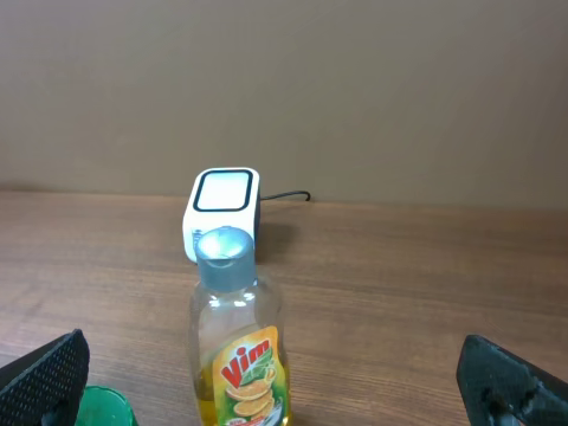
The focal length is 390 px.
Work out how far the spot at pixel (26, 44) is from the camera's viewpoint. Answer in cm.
Maybe 63.7 centimetres.

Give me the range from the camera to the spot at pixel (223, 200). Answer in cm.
It's about 49.2 centimetres away.

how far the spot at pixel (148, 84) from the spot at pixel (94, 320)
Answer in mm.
Just about 398 millimetres.

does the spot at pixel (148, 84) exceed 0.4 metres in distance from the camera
yes

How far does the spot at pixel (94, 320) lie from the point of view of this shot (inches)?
15.7 inches.

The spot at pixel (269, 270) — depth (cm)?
I'd say 46.9 centimetres.

